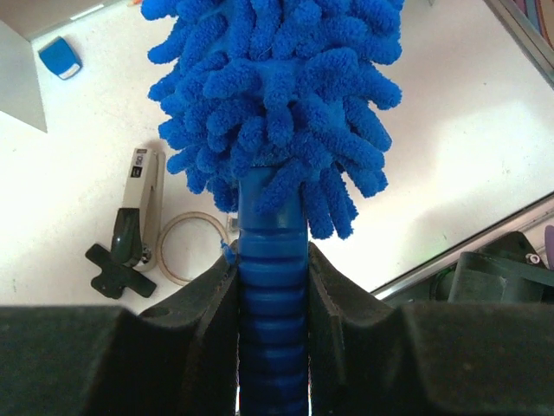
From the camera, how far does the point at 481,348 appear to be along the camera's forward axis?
31 mm

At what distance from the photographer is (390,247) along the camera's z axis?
405 millimetres

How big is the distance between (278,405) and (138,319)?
0.290 ft

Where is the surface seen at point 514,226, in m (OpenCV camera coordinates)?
(0.279, 0.022, 0.396)

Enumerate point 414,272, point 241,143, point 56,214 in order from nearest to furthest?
point 241,143 < point 414,272 < point 56,214

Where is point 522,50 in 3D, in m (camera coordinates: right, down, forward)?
(0.313, -0.200, 0.430)

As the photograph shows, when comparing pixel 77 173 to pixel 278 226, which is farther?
pixel 77 173

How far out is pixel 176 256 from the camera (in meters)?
0.427

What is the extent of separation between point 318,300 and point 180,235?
0.369 m

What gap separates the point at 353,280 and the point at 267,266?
0.313 metres

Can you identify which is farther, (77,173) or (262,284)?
(77,173)

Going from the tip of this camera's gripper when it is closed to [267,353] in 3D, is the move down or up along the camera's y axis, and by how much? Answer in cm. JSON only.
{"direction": "down", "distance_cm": 2.9}

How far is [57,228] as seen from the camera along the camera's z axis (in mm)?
448

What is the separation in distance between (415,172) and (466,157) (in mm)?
65

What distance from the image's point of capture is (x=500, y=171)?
1.338ft

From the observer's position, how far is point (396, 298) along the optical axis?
15.50 inches

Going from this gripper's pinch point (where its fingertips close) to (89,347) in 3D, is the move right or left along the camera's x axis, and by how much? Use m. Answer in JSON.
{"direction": "left", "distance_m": 0.016}

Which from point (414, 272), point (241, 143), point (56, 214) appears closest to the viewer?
point (241, 143)

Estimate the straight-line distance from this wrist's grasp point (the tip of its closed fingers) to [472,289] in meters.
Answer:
0.213

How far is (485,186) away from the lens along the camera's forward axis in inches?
16.01

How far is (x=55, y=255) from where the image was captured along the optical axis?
0.442 metres

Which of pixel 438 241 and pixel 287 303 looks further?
pixel 438 241

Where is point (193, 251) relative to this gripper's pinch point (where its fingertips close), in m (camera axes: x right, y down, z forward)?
(-0.103, 0.037, 0.276)

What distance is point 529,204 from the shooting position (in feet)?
1.312

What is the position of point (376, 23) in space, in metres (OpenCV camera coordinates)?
(0.030, -0.056, 0.102)

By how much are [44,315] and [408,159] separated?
0.435 m
